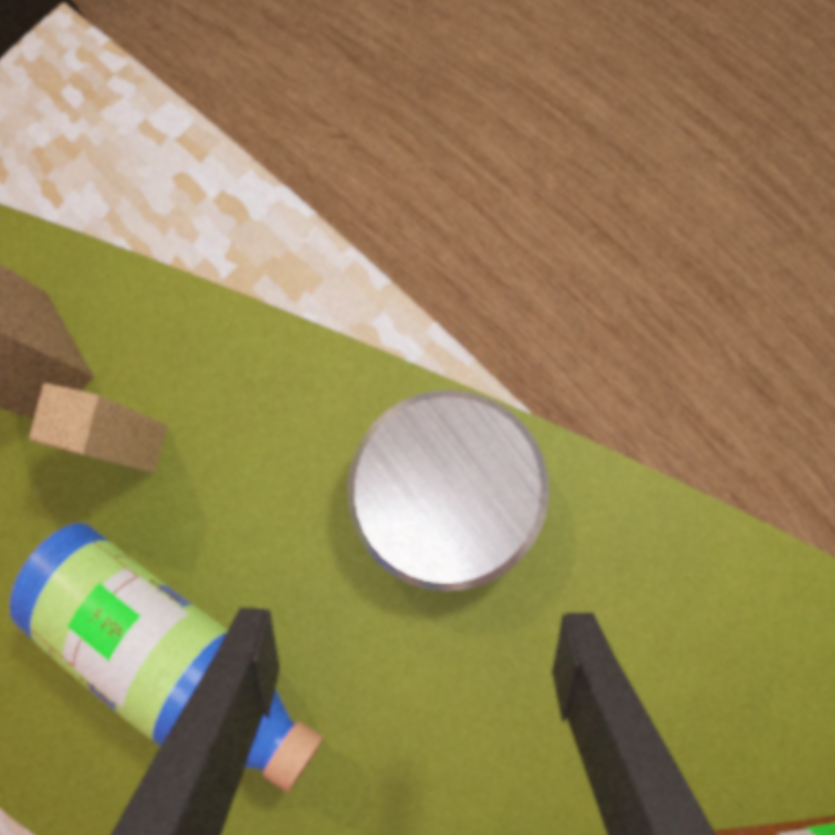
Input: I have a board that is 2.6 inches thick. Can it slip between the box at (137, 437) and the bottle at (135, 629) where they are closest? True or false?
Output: False
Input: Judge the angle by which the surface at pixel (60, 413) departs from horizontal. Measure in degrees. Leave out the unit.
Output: 0
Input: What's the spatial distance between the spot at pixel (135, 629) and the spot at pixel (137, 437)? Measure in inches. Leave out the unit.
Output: 3.6
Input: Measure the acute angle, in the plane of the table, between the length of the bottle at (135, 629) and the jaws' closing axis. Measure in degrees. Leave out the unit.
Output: 31
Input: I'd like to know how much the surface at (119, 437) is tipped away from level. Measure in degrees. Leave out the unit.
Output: 90
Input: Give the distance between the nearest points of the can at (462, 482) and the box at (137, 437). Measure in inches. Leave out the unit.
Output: 4.1
